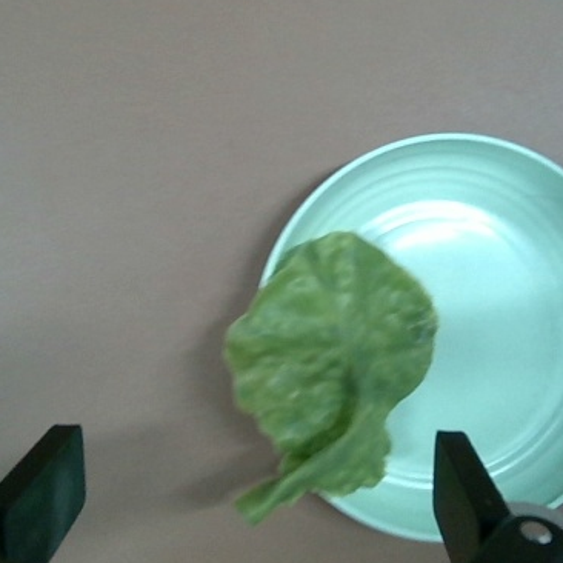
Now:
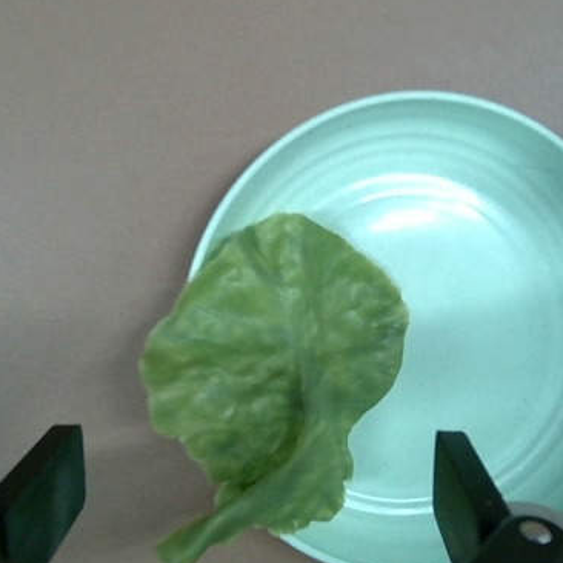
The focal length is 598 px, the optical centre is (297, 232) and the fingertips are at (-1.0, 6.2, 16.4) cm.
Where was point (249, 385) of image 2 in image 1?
[311, 373]
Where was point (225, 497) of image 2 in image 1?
[288, 465]
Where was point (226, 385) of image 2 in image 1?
[293, 372]
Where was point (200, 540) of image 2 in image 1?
[273, 497]
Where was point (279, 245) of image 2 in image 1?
[335, 258]
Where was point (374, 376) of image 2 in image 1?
[409, 369]
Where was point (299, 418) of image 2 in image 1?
[351, 401]
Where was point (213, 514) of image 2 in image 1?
[281, 477]
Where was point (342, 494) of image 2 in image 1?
[383, 466]
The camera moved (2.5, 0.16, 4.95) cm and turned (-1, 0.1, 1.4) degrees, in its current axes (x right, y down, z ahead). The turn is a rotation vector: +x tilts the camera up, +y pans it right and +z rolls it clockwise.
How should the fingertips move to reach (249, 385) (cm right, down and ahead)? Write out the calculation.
Same point in image 1: (311, 373)
Lens distortion: small
With the camera's turn undone = (311, 373) rotated by (1, -0.1, -1.4) degrees = (313, 362)
Shift in x = 313 - 249 = 64 px
Pixels from centre = 313 - 297 = 16 px
Depth = (focal length * move right - pixels from centre * move ahead) / shift = (598 * 2.5 - 16 * 4.95) / 64 = (1495 - 79.2) / 64 = 1415.8 / 64 = 22.1 cm
Right of the camera = (x - centre x) * depth / focal length = (249 - 297) * 22.1 / 598 = -1.8 cm
Down from the camera = (y - centre y) * depth / focal length = (385 - 232) * 22.1 / 598 = 5.7 cm
Offset = (right, down, depth) - fingertips = (-1.8, 5.7, 22.1) - (-1.0, 6.2, 16.4) = (-0.8, -0.5, 5.7) cm
Between the fingers? no
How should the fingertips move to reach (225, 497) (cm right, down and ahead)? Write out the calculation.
Same point in image 1: (288, 465)
Lens distortion: small
With the camera's turn undone = (288, 465) rotated by (1, -0.1, -1.4) degrees = (293, 453)
Shift in x = 293 - 225 = 68 px
Pixels from centre = 293 - 297 = -4 px
Depth = (focal length * move right - pixels from centre * move ahead) / shift = (598 * 2.5 - (-4) * 4.95) / 68 = (1495 - (-19.8)) / 68 = 1514.8 / 68 = 22.3 cm
Right of the camera = (x - centre x) * depth / focal length = (225 - 297) * 22.3 / 598 = -2.7 cm
Down from the camera = (y - centre y) * depth / focal length = (497 - 232) * 22.3 / 598 = 9.9 cm
Offset = (right, down, depth) - fingertips = (-2.7, 9.9, 22.3) - (-1.0, 6.2, 16.4) = (-1.7, 3.7, 5.9) cm
Between the fingers? no
